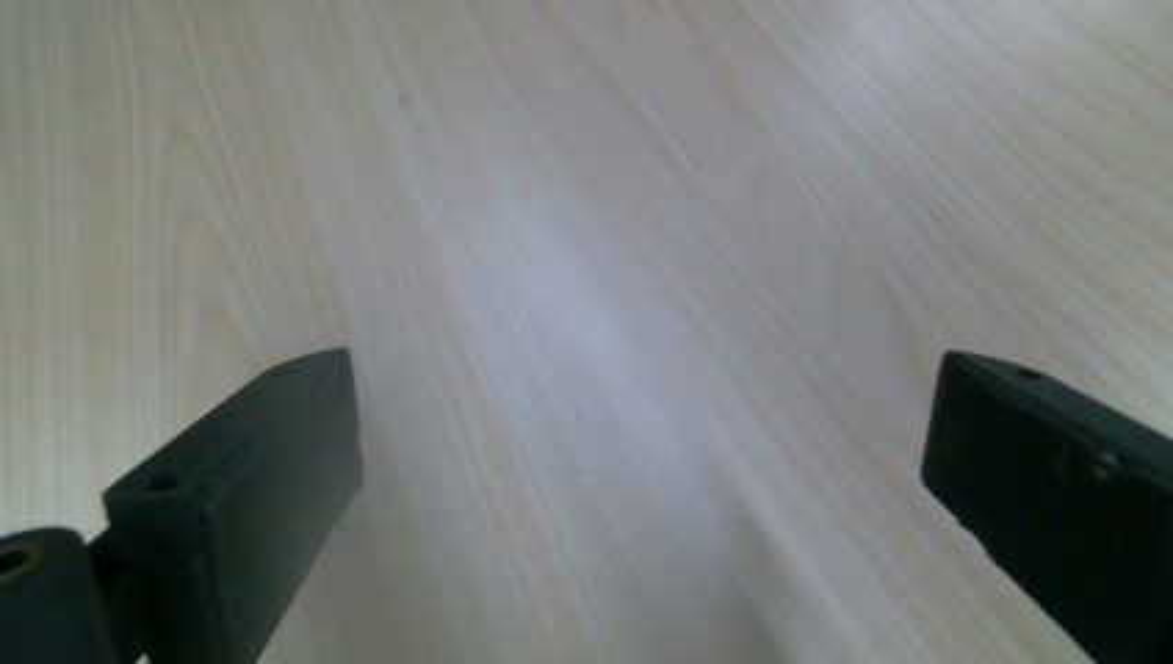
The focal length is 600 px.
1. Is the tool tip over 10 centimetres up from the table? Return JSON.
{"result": false}
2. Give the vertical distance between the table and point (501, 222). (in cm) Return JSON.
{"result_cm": 0.0}
